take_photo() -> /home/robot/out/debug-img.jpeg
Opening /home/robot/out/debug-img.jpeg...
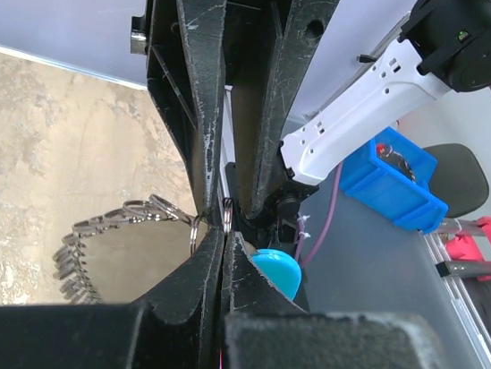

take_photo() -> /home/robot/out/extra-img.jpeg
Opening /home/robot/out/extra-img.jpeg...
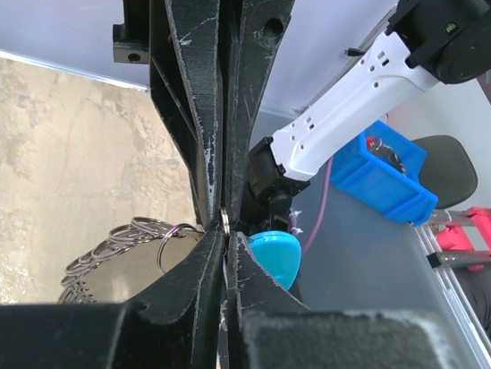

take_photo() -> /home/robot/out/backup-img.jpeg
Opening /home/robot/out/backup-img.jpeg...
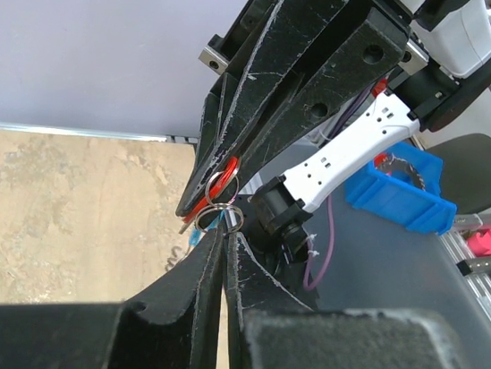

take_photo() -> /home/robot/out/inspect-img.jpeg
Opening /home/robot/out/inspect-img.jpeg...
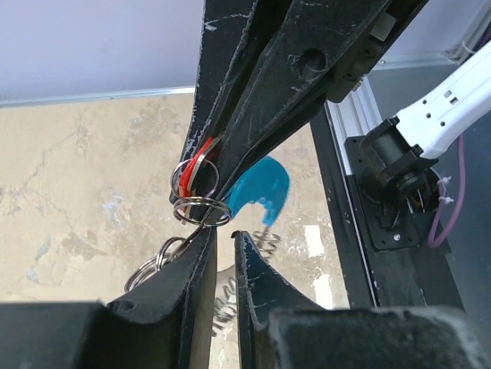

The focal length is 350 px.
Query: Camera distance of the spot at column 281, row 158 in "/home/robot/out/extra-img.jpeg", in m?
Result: 0.454 m
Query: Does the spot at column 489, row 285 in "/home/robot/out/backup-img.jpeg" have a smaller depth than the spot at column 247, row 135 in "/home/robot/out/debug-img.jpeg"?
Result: no
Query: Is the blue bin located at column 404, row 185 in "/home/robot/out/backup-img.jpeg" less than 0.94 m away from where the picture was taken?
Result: yes
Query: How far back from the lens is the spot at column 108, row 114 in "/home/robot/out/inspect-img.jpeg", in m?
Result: 0.643 m
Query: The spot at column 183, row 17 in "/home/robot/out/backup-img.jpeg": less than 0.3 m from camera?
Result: no
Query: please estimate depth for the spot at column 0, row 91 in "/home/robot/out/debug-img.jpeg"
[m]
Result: 0.469 m
